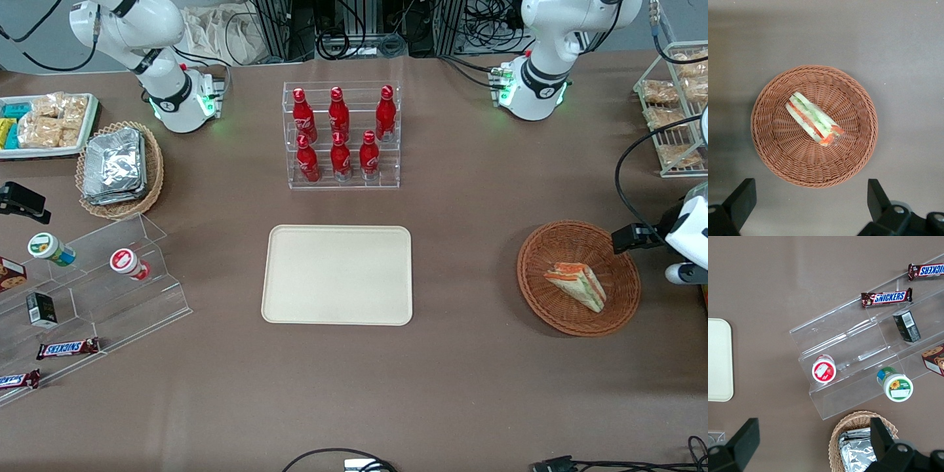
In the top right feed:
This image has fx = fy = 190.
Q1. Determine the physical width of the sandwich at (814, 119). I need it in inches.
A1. 2.1

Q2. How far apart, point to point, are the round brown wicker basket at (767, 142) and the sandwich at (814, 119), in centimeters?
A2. 16.0

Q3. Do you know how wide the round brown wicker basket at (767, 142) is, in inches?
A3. 11.4

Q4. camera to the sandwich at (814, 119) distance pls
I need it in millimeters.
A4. 381

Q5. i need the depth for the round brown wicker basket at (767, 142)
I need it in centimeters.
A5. 46.9

